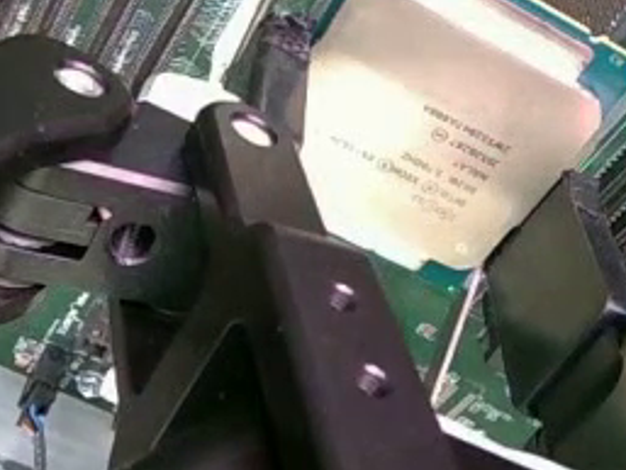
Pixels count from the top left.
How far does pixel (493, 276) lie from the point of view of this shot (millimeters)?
159 millimeters
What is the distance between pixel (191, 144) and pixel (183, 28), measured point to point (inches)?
2.9 inches
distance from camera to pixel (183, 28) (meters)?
0.183 meters
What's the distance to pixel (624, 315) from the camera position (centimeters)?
12.6 centimeters
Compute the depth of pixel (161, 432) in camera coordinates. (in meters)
0.097 meters
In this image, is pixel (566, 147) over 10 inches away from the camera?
no
